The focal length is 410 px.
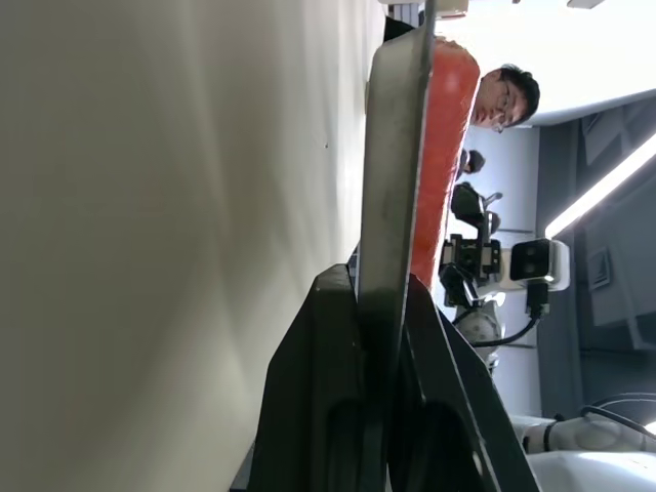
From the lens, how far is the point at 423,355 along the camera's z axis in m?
0.061

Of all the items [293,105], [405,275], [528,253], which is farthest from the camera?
[528,253]

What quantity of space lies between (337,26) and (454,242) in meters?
0.277

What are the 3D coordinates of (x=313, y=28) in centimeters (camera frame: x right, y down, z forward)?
(-0.7, -10.1, 18.6)

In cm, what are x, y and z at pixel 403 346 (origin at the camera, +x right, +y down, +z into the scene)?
(1.2, 1.6, 6.4)

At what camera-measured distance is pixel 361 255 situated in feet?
0.214

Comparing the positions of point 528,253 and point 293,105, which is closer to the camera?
point 293,105

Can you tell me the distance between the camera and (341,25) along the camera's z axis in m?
0.239

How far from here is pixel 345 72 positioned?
0.263 metres

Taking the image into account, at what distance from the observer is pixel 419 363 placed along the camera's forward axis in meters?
0.060

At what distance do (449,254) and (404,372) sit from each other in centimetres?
37.4

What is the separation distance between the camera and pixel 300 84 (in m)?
0.176

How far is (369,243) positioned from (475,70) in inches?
1.66

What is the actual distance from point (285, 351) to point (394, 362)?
0.056ft

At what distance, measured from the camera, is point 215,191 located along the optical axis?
0.115 metres

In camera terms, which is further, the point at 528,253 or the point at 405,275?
the point at 528,253

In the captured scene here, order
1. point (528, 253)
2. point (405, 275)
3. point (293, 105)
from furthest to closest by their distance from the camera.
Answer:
1. point (528, 253)
2. point (293, 105)
3. point (405, 275)

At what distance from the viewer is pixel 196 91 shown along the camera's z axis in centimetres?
10.1

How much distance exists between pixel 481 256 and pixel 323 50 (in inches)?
11.02

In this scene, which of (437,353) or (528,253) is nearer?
(437,353)

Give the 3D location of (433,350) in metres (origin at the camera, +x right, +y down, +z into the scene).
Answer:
(0.016, 0.016, 0.062)

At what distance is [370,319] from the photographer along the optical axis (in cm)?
6.6
